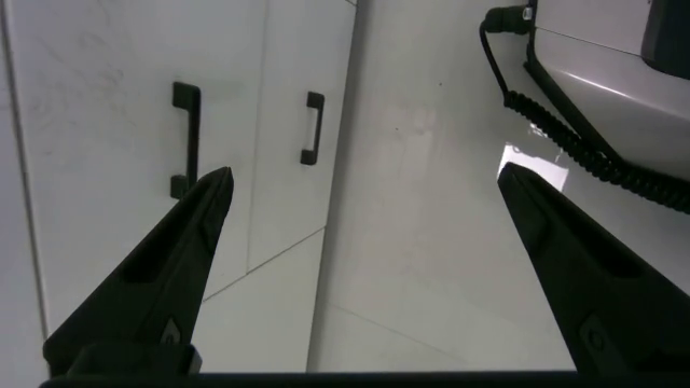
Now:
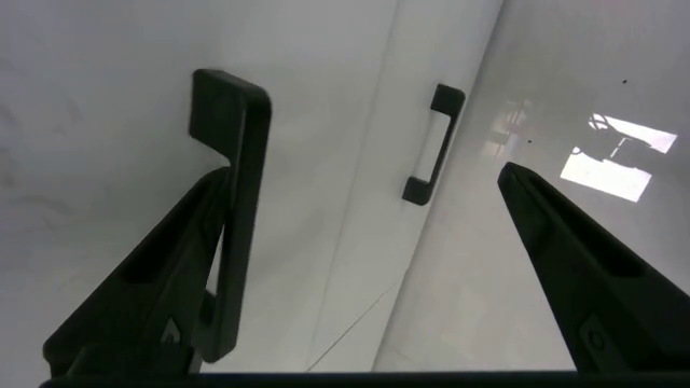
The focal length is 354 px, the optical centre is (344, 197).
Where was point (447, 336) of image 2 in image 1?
[371, 286]
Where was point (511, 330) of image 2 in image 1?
[411, 269]
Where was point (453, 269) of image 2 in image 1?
[366, 233]
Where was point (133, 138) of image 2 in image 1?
[160, 115]
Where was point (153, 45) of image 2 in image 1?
[166, 82]
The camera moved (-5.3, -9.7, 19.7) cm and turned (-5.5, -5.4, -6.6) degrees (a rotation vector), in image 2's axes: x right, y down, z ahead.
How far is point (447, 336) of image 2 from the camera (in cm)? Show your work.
Match in image 1: (371, 286)
Lens distortion: small
Without the rotation = (371, 286) rotated by (5.5, 5.4, 6.6) degrees = (396, 256)
Shift in y = 256 - 336 = -80 px
Pixels from centre = 256 - 197 = 59 px
Depth = (focal length * move down - pixels from centre * move ahead) / shift = (354 * (-9.7) - 59 * 19.7) / (-80) = (-3433.8 - 1162.3) / (-80) = -4596.1 / (-80) = 57.5 cm
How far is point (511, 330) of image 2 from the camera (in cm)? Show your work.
Match in image 1: (411, 269)
Lens distortion: small
Without the rotation = (411, 269) rotated by (5.5, 5.4, 6.6) degrees = (438, 245)
Shift in y = 245 - 330 = -85 px
Pixels from centre = 245 - 197 = 48 px
Depth = (focal length * move down - pixels from centre * move ahead) / shift = (354 * (-9.7) - 48 * 19.7) / (-85) = (-3433.8 - 945.6) / (-85) = -4379.4 / (-85) = 51.5 cm
